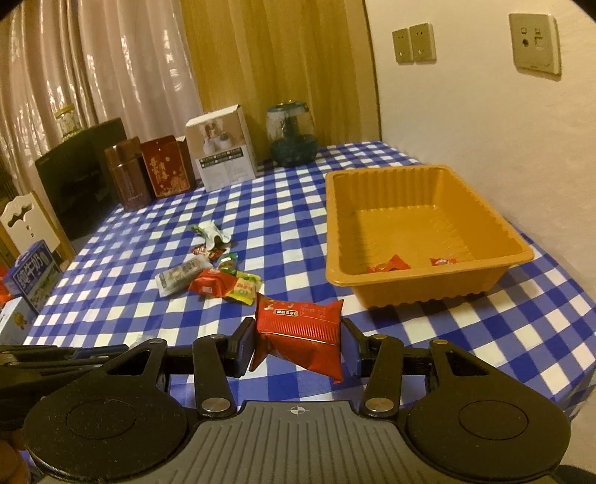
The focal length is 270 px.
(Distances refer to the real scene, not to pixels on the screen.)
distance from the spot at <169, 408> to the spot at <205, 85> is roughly 79.1 cm
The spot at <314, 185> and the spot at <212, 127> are 27.5 cm apart.
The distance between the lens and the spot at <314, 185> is 57.1 cm.
